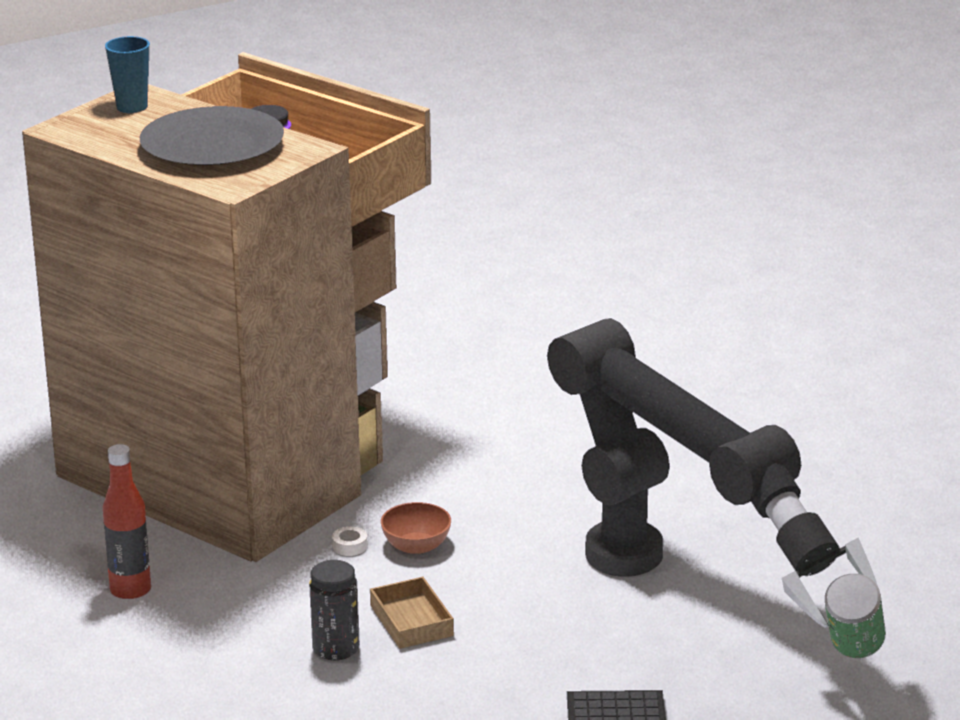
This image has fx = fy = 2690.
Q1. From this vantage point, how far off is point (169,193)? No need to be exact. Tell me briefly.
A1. It's 3.7 m away.

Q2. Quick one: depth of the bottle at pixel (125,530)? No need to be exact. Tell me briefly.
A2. Depth: 3.8 m.

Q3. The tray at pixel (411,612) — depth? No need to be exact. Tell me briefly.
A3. 3.8 m.

